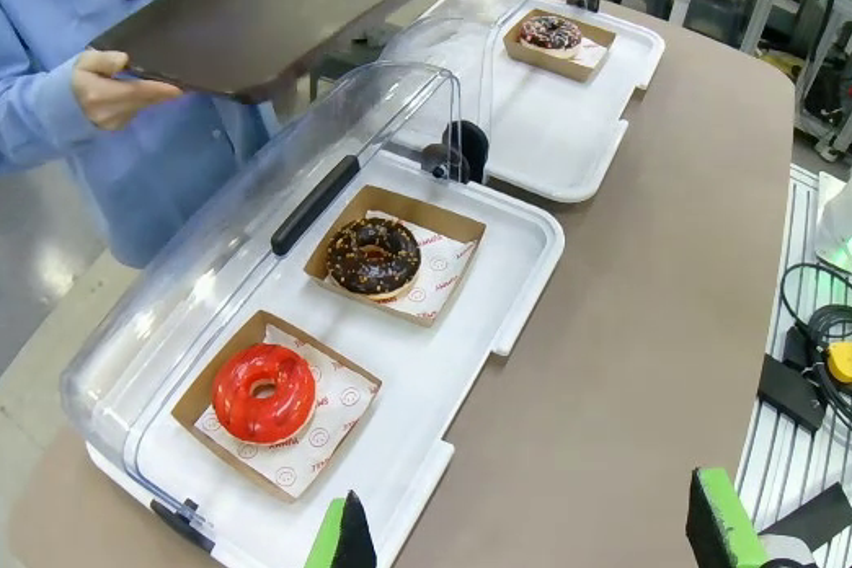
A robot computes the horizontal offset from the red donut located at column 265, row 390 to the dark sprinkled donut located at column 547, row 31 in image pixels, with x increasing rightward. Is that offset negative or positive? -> Positive.
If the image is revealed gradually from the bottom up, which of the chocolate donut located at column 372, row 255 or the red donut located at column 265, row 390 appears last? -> The chocolate donut.
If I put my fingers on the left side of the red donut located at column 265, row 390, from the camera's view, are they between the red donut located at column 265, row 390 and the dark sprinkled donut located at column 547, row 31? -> No.
